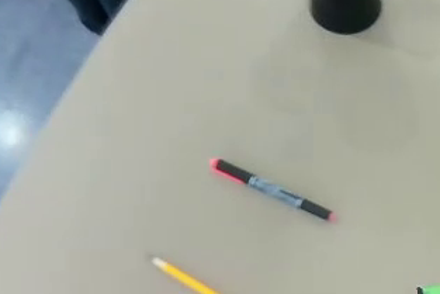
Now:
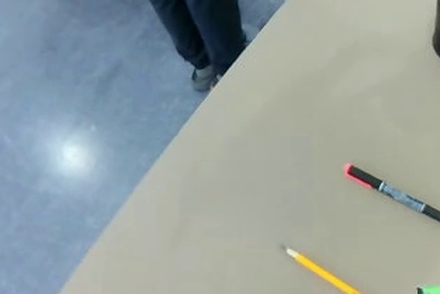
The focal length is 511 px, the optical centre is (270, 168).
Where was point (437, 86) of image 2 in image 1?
[315, 58]
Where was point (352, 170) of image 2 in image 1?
[219, 165]
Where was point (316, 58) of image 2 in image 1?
[181, 37]
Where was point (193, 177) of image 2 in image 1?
[56, 184]
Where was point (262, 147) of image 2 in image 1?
[123, 144]
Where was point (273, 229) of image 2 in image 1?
[138, 237]
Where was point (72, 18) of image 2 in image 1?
out of view
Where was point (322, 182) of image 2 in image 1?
[188, 179]
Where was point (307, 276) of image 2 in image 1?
[176, 287]
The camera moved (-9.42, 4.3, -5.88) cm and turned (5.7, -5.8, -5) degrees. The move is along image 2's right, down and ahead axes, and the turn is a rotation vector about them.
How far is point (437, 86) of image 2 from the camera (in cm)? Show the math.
Same point in image 1: (315, 58)
Lens distortion: too large to triangulate
Depth by eye ≈ 60.2 cm
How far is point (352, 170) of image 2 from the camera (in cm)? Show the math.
Same point in image 1: (219, 165)
Lens distortion: small
Corrected for the turn = (219, 165) rotated by (-5.7, 5.8, 5) degrees = (269, 214)
Parallax in x = 269 - 352 = -83 px
Pixels from centre = 269 - 270 = -1 px
Depth = (focal length * move right - pixels from centre * move ahead) / parallax = (511 * (-9.42) - (-1) * (-5.88)) / (-83) = (-4813.62 - 5.88) / (-83) = -4819.5 / (-83) = 58.1 cm
